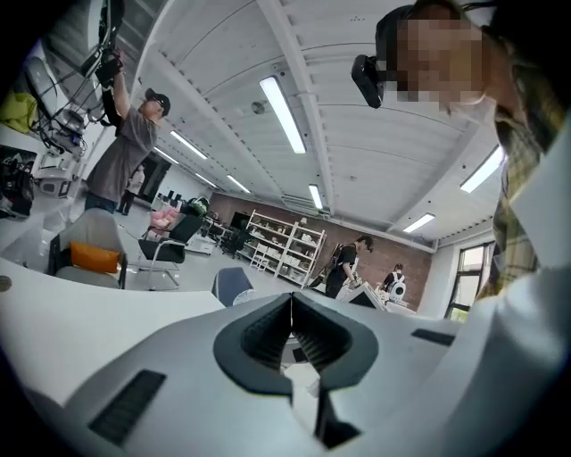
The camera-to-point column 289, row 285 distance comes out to 3.84 m.
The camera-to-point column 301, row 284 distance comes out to 3.90 m.
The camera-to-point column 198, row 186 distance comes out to 4.88 m.
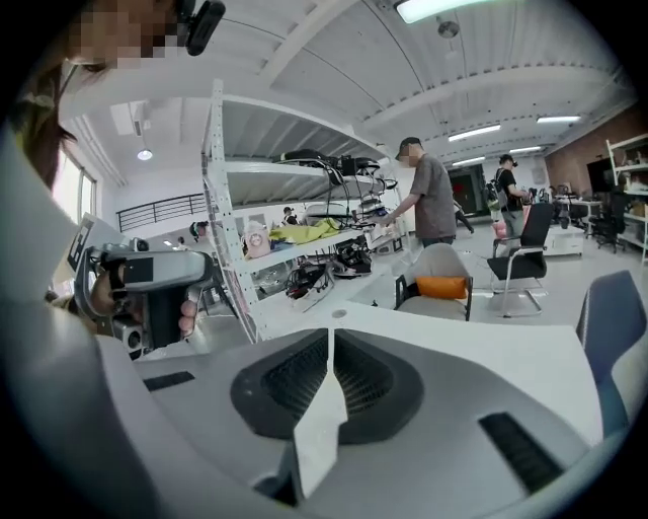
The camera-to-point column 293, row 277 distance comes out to 1.20 m.
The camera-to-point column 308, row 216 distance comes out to 1.07 m.
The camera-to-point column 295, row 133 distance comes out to 0.96 m.
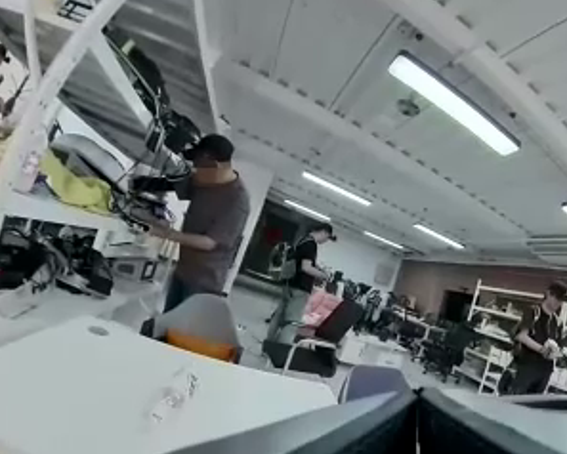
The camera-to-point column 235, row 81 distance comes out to 3.33 m.
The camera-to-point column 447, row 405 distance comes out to 0.07 m.
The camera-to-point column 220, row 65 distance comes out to 3.26 m.
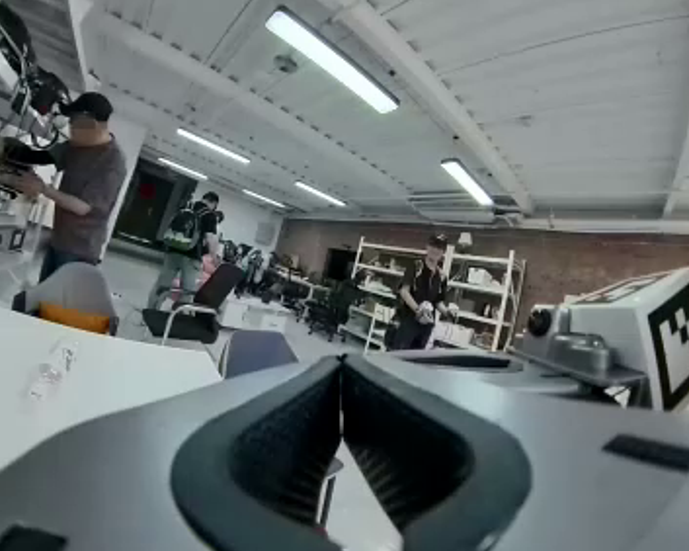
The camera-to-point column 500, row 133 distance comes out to 2.53 m.
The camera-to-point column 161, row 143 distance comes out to 4.58 m.
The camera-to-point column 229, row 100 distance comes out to 3.10 m.
